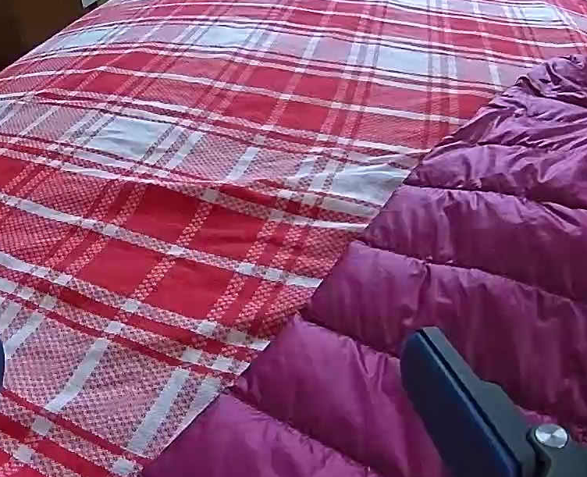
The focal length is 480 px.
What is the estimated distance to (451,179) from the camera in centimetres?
24.1

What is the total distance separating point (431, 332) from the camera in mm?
106

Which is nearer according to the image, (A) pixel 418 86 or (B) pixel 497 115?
(B) pixel 497 115

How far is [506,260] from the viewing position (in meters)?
0.194

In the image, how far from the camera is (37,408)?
16.8 centimetres

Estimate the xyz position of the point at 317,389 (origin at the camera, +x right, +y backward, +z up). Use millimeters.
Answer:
(10, -174, -56)

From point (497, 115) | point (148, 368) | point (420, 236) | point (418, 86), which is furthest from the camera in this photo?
point (418, 86)

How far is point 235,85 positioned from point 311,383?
0.258 meters

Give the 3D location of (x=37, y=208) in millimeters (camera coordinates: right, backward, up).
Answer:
(-149, -255, 16)

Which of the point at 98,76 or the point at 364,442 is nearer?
the point at 364,442

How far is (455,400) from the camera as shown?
0.296ft

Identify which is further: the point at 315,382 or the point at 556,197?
the point at 556,197

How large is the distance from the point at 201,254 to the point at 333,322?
8.0 cm

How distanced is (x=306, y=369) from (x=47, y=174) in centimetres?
20.9

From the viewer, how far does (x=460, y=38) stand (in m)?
0.428

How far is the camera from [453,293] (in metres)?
0.193

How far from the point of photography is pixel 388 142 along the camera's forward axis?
312 mm

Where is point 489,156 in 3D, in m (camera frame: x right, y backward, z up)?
(0.106, -0.241, 0.041)

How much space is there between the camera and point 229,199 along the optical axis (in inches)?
10.43

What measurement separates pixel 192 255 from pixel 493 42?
0.373 m

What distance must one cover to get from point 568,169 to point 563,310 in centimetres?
7.7

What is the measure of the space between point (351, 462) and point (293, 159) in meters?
0.189

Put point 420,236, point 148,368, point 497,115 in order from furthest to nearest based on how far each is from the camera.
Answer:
point 497,115 > point 420,236 > point 148,368
